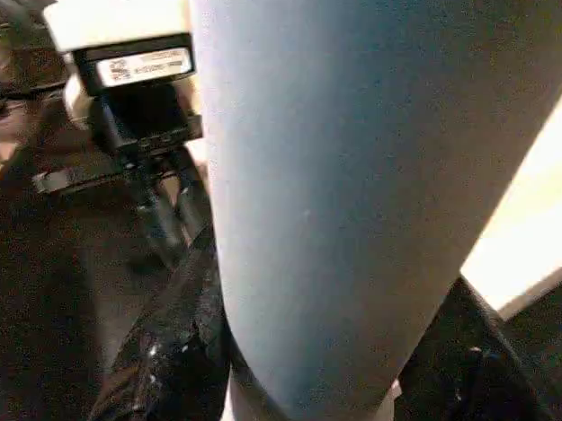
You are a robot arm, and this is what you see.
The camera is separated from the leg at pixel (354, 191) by 0.047 meters.
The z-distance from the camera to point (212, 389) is 0.069 meters.
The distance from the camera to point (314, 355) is 0.067 meters.
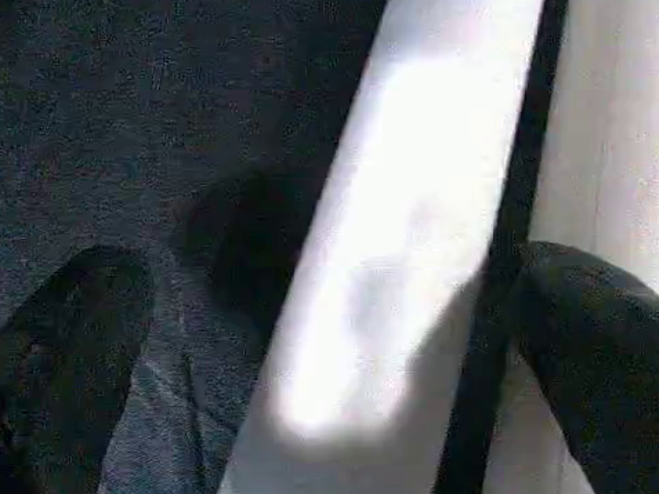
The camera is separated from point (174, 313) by 0.140 meters.
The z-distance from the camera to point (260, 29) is 0.152 meters.
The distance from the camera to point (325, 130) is 0.151 meters.
